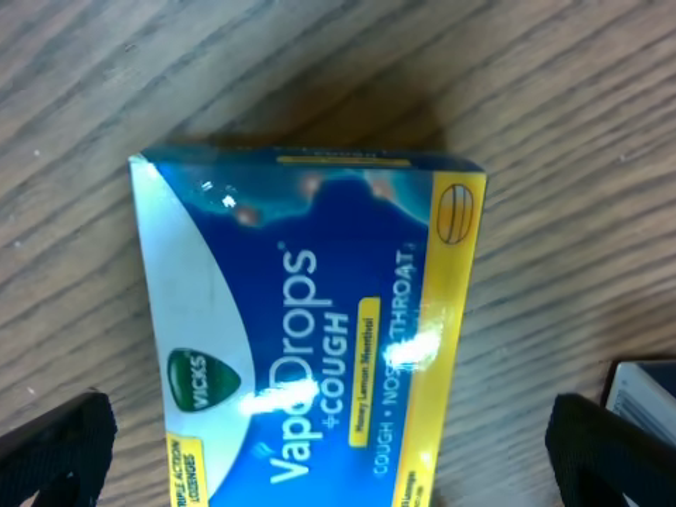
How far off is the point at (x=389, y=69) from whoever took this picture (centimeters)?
roughly 12.1 cm
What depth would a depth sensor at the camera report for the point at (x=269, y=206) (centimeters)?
roughly 10.4 cm
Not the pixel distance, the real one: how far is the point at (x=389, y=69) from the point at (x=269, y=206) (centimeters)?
roughly 5.1 cm
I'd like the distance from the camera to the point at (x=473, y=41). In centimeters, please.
roughly 12.0 cm
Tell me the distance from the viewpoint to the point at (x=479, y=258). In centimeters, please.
roughly 14.4 cm
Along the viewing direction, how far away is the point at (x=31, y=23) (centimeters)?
roughly 11.0 cm
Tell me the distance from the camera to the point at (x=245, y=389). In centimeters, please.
roughly 12.0 cm
